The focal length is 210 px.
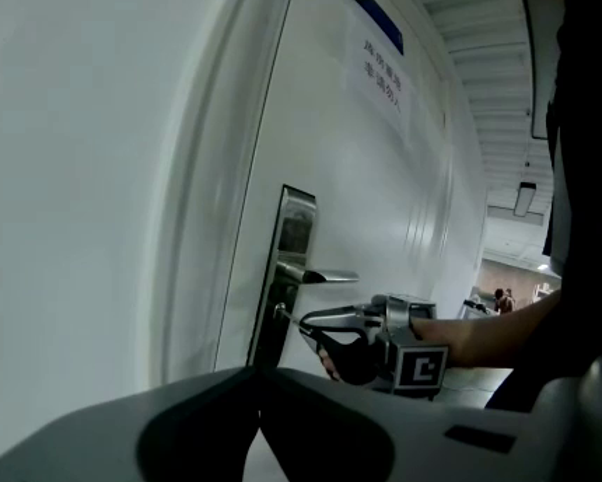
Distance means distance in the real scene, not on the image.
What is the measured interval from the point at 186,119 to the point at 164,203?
0.094 metres

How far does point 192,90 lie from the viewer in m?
0.187

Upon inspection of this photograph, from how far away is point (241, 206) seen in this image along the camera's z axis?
27.7 cm

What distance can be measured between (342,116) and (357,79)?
127 millimetres

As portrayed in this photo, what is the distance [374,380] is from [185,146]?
33.4 centimetres

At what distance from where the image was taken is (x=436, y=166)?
0.810 m

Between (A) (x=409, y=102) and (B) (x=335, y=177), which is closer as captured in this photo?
(B) (x=335, y=177)

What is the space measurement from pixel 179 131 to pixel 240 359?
34.3cm

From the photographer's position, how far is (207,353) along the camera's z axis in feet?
0.861

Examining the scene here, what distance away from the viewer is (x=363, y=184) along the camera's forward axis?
0.465 meters

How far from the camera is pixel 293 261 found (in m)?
0.341

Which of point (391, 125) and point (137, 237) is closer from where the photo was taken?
point (137, 237)

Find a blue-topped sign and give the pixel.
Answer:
[375, 41]

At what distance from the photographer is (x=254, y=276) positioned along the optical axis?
30.8cm

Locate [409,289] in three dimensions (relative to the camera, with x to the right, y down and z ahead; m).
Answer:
(0.406, 0.169, 0.759)

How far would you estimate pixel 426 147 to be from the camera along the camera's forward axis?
28.14 inches

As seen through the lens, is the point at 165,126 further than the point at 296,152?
No

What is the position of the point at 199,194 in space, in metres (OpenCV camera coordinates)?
(-0.110, -0.055, 0.214)
